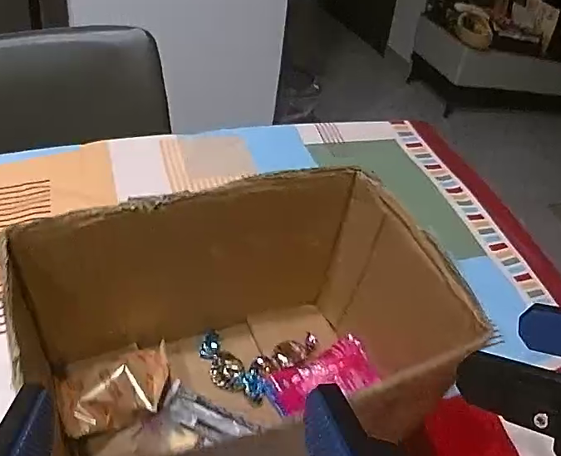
More than 20 centimeters between the camera and the spot at x=201, y=237? Reply YES or NO.
YES

More than 83 centimeters between the camera and the spot at x=549, y=235? Reply YES or NO.
YES

More than 8.8 centimeters between the camera and the spot at x=523, y=414? Reply YES or NO.
YES

More than 60 centimeters between the camera and the spot at x=246, y=218? Reply YES or NO.
NO

More than 60 centimeters between the camera and the spot at x=392, y=252? Reply YES or NO.
NO

More than 100 centimeters between the camera and the spot at x=359, y=101? Reply YES or NO.
YES

